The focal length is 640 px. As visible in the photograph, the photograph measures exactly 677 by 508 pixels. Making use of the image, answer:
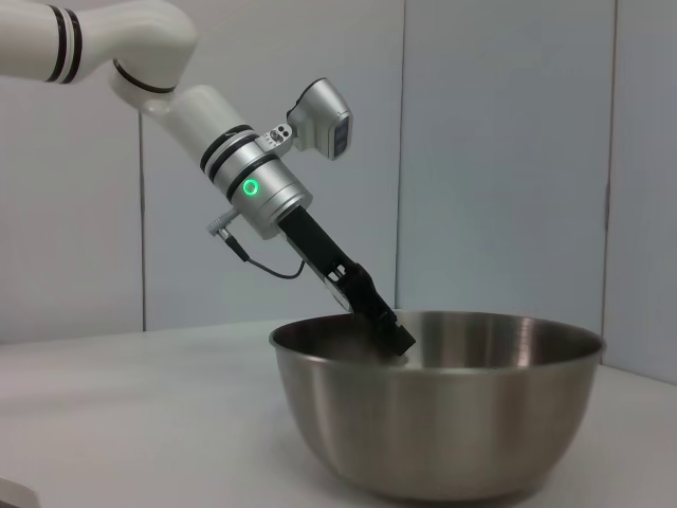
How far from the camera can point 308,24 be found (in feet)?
2.93

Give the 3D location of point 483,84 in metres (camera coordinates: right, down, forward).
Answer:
(0.177, -0.220, 0.826)

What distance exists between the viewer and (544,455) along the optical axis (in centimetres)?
36.5

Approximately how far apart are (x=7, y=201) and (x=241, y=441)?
18.54 inches

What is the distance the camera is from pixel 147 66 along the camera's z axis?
0.51 m

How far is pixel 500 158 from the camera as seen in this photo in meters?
0.81

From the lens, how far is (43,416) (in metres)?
0.54

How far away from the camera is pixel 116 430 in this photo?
50.6cm

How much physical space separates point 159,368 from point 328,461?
339 mm

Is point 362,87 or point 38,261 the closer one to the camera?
point 38,261

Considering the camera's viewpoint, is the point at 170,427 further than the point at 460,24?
No

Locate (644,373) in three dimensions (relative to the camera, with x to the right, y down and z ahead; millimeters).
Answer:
(304, 120, 658)

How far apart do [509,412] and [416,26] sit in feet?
2.38

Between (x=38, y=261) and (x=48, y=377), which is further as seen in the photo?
(x=38, y=261)

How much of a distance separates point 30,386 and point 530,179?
0.58 metres

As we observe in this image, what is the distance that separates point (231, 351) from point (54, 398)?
0.703ft

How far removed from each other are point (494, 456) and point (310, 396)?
10.8 cm

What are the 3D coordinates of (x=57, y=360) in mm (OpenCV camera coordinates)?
(-315, 115, 707)

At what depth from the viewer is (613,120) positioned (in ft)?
2.21

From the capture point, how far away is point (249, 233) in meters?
0.89

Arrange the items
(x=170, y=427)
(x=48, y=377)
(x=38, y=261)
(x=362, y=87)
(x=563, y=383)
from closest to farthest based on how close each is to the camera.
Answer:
(x=563, y=383)
(x=170, y=427)
(x=48, y=377)
(x=38, y=261)
(x=362, y=87)

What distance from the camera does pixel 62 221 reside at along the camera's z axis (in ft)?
2.59

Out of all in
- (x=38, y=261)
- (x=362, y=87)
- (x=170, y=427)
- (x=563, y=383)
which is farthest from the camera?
(x=362, y=87)
